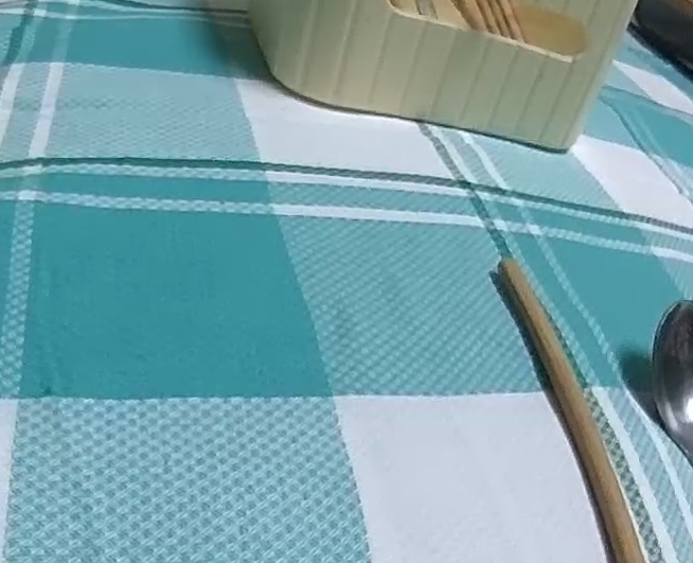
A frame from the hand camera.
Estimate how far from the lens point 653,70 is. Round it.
22 in
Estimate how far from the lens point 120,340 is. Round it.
6 in
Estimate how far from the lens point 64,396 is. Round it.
5 in
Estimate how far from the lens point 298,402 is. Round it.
6 in
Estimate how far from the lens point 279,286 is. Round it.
7 in
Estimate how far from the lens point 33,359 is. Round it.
5 in
